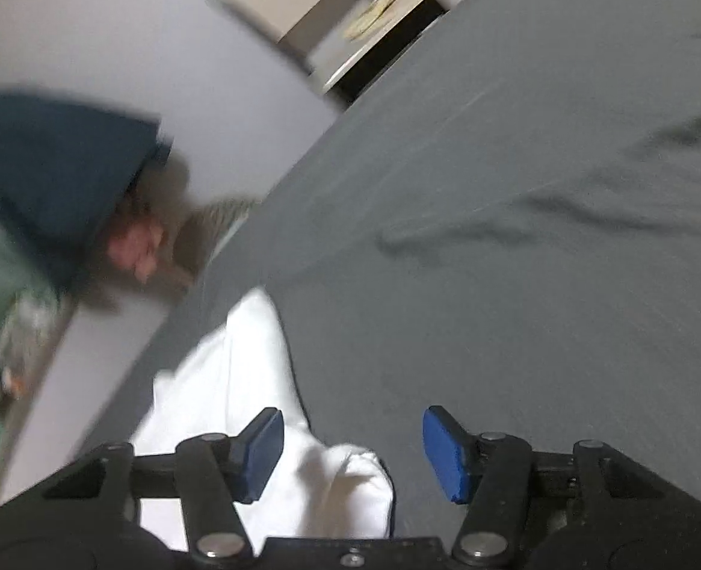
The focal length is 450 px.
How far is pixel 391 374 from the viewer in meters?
0.170

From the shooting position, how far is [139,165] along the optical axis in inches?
45.74

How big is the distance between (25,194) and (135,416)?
3.313 feet

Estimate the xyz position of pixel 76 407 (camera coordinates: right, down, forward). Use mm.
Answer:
(-723, 310, 1000)

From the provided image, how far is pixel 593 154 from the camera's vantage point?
5.60 inches

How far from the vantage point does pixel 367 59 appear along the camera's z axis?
947mm

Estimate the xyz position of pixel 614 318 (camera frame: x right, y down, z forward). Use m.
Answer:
(0.074, 0.008, 0.111)

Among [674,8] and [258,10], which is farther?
[258,10]

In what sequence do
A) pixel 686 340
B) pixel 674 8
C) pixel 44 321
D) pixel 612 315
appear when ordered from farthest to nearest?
pixel 44 321, pixel 674 8, pixel 612 315, pixel 686 340

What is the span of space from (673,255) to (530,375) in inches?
2.19

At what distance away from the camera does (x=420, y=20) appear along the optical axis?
3.013 ft

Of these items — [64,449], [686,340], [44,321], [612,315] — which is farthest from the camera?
[44,321]

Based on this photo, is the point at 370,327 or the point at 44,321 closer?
the point at 370,327

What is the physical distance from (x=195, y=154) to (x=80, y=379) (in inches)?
32.59

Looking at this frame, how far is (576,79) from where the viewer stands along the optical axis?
16.6 cm

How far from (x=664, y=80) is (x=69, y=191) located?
51.66 inches

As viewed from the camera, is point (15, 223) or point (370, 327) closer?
point (370, 327)

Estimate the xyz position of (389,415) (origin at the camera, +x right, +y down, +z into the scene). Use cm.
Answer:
(1.4, 4.7, 15.9)

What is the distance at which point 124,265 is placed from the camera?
1.221 metres

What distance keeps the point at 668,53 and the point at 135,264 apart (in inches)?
53.07

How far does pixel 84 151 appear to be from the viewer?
3.499 feet

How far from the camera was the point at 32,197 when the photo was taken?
3.349 feet

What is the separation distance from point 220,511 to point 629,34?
227 mm
